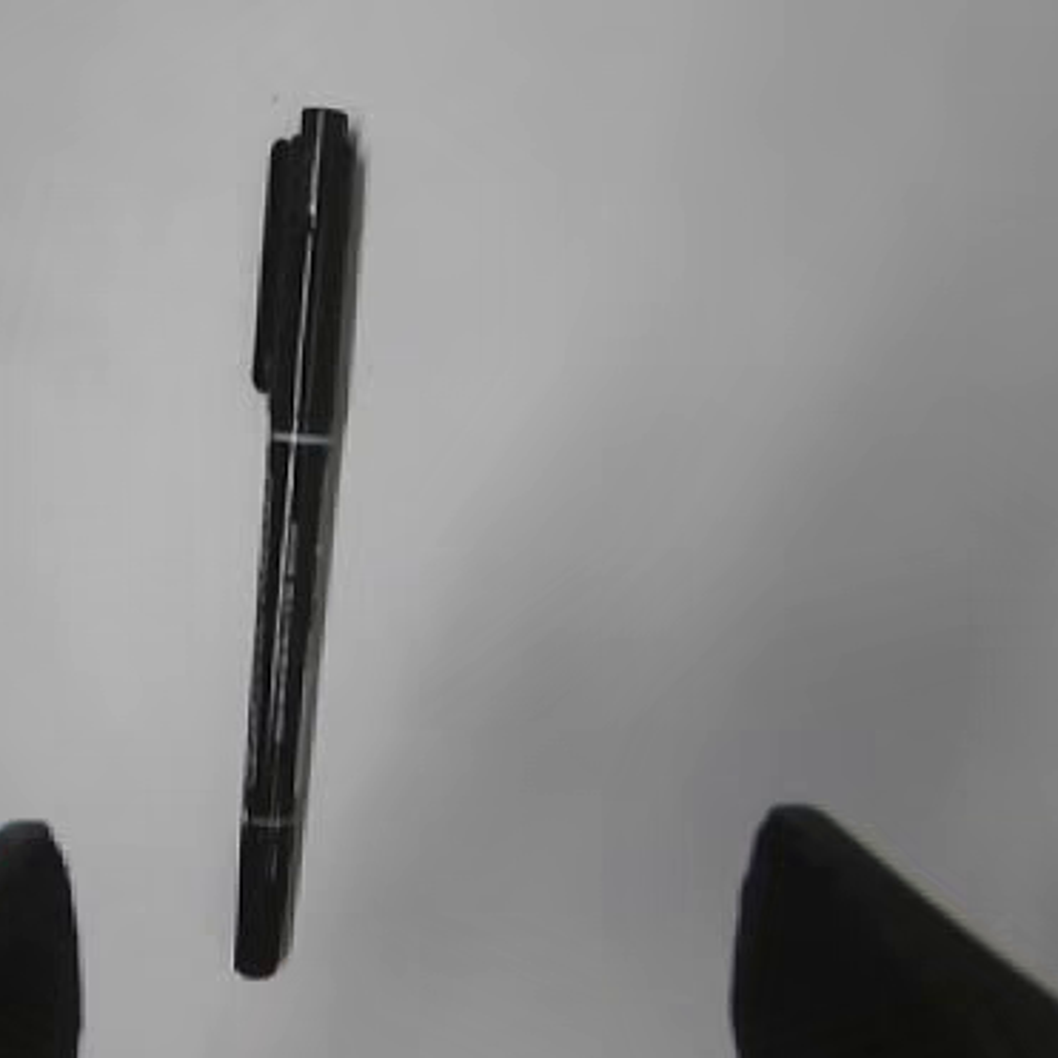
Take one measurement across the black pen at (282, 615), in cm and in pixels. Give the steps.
Physical span ≈ 13.7 cm
Edge pixels: (259, 977), (315, 109)
Apparent span = √((315 − 259)² + (977 − 109)²) = 870 px
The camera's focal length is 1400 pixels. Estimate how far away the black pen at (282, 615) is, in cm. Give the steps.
Distance from the camera = focal length × physical span / apparent span = 1400 × 13.7 / 870 = 22.0 cm
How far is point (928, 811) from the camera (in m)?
0.228
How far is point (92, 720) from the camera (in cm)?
23.1
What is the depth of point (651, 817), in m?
0.230
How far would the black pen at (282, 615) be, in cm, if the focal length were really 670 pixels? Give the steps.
Distance from the camera = focal length × physical span / apparent span = 670 × 13.7 / 870 = 10.6 cm
